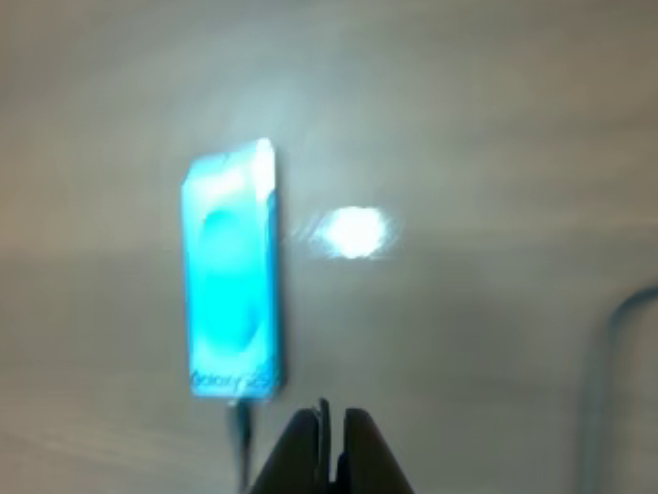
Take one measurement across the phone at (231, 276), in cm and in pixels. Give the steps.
Actual size ≈ 15.2 cm
Opposite edges: (226, 152), (236, 396)
Size in the image = sqrt((236 - 226)^2 + (396 - 152)^2) = 244 px
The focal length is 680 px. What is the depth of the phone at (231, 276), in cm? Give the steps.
Depth = focal length * actual size / size in the image = 680 * 15.2 / 244 = 42.4 cm
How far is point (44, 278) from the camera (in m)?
0.532
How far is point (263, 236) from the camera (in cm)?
40.7
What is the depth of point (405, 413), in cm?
35.4
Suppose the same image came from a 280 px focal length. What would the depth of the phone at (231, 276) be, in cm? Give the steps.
Depth = focal length * actual size / size in the image = 280 * 15.2 / 244 = 17.4 cm
